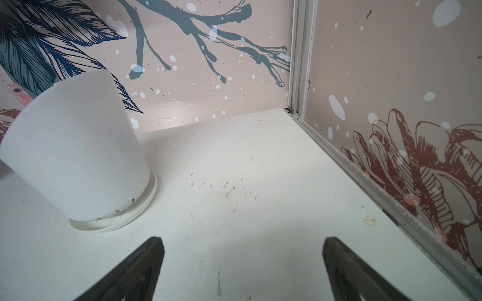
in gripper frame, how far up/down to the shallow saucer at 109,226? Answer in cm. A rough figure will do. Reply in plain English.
Move the gripper 10 cm down.
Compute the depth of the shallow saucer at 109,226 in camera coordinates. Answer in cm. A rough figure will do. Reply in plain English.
22 cm or so.
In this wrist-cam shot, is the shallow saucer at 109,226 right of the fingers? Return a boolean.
False
